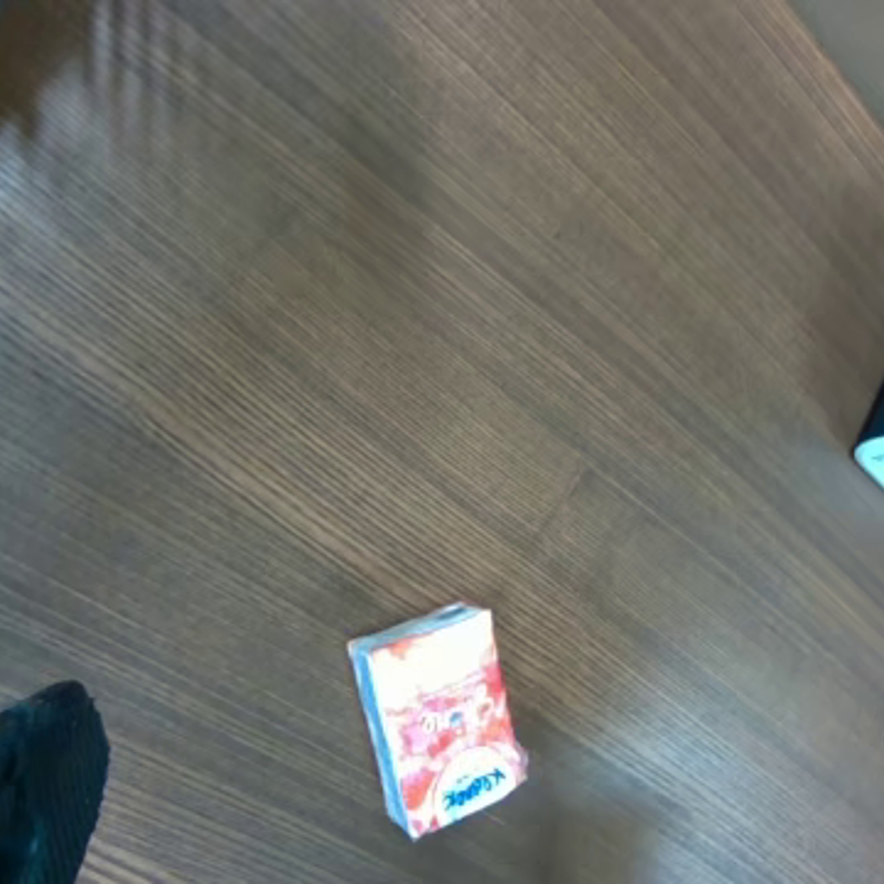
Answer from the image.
Q1. Does the red packet at pixel (428, 666) have a width larger than 10 centimeters?
[A] Yes
[B] No
A1. B

Q2. How much length does the red packet at pixel (428, 666) have?
[A] 13.3 centimeters
[B] 2.5 centimeters
[C] 7.6 centimeters
[D] 4.3 centimeters
A2. C

Q3. What is the distance between the camera and the red packet at pixel (428, 666)?
[A] 18.8 centimeters
[B] 29.3 centimeters
A3. B

